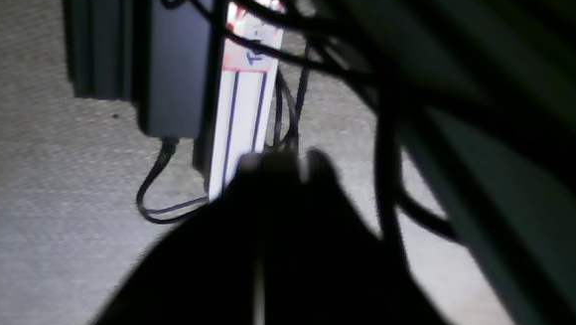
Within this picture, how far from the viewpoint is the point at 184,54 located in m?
0.55

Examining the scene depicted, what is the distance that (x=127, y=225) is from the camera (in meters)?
0.75

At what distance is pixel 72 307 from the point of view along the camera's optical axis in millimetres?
822

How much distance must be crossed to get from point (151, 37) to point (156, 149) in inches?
7.42

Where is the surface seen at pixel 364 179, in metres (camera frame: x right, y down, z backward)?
(0.109, 0.026, -0.772)

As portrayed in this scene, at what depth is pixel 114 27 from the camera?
542 millimetres

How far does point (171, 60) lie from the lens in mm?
554

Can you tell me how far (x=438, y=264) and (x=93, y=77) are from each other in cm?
65.6

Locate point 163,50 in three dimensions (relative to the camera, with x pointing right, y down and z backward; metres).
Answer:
(-0.122, -0.107, -0.547)

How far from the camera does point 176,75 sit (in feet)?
1.85

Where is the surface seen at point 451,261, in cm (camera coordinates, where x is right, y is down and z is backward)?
(29.1, 17.9, -94.8)

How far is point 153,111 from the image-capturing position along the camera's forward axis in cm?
57.8

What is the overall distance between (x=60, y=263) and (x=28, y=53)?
31.7 centimetres

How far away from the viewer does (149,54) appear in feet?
1.79

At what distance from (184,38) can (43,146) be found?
0.25 metres

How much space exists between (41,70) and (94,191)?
17.2 centimetres

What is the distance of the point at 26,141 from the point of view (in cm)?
65.1
